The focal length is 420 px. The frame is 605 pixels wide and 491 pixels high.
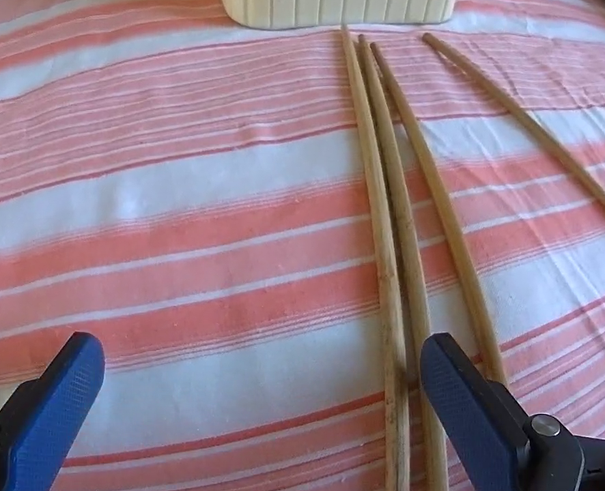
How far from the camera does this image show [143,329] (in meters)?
0.12

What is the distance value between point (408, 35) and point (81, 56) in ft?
0.65

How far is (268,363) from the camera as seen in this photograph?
0.12m

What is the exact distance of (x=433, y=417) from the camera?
0.376ft

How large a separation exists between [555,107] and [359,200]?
15.7cm

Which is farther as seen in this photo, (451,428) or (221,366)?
(221,366)

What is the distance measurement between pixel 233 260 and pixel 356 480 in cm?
8.1

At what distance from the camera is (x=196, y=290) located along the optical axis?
13.3 centimetres

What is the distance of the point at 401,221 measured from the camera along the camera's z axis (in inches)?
6.01

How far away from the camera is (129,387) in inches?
4.44

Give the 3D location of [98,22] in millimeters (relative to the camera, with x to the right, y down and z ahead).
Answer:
(-129, -143, 221)

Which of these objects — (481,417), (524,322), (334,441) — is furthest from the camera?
(524,322)

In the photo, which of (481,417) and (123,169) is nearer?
(481,417)

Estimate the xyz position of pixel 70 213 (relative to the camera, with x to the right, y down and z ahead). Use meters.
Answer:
(-0.088, -0.011, 0.144)

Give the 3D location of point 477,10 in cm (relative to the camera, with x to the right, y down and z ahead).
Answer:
(14.2, -17.9, 27.2)

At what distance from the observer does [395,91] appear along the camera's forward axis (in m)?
0.19

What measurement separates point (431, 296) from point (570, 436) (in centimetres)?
7.5

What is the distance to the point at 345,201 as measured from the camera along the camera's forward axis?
158mm

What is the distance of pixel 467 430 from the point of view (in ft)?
0.28

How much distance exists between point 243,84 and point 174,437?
6.22 inches

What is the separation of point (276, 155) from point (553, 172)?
0.446ft

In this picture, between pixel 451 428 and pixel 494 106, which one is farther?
pixel 494 106

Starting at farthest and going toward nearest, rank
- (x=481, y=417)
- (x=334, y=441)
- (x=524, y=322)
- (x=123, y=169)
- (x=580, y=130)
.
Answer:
(x=580, y=130) → (x=123, y=169) → (x=524, y=322) → (x=334, y=441) → (x=481, y=417)
